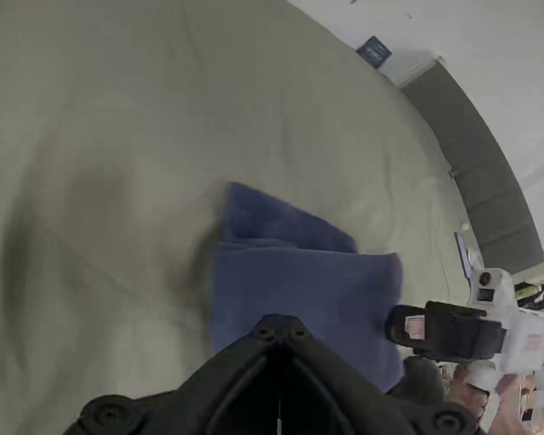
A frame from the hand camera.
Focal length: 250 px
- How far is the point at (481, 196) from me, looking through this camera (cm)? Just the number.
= 77.9
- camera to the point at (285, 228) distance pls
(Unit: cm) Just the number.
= 22.3
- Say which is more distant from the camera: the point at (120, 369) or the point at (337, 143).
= point at (337, 143)
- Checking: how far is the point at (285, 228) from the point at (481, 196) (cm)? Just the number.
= 103.6
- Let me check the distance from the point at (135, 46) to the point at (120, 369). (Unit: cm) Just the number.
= 29.0
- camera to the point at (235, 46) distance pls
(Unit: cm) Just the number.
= 30.3
